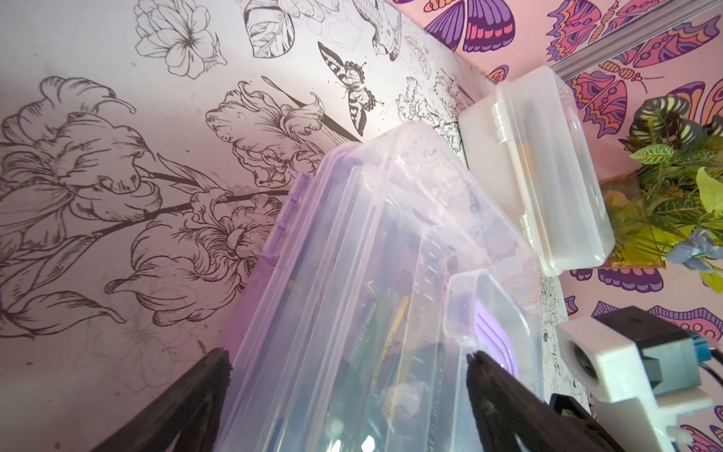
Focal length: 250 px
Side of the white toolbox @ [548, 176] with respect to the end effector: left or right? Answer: right
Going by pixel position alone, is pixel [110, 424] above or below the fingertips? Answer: below
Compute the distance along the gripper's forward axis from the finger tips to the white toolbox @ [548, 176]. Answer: 26.4 cm
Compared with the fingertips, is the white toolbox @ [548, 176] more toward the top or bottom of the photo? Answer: top
